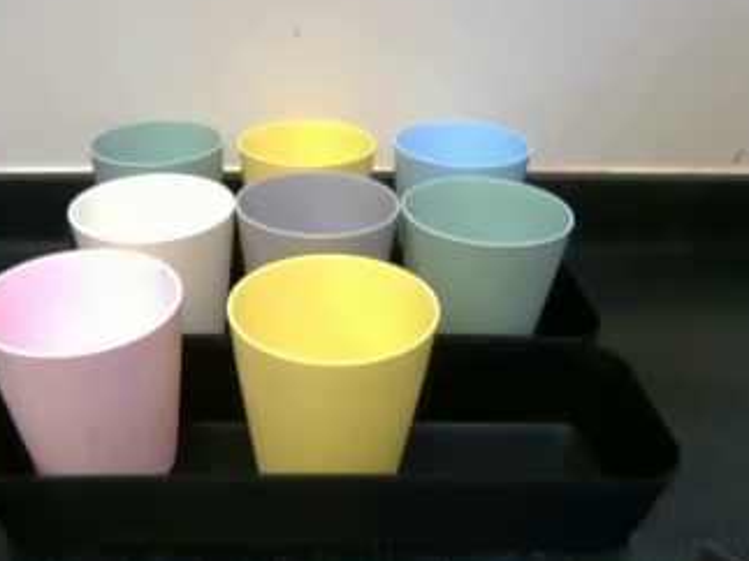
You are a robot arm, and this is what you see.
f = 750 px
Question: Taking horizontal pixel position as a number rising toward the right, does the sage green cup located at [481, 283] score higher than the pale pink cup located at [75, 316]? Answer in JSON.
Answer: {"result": "yes"}

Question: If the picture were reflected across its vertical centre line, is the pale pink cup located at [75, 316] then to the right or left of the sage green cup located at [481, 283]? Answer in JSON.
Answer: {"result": "right"}

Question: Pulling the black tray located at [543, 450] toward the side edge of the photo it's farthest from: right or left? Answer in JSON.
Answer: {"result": "left"}

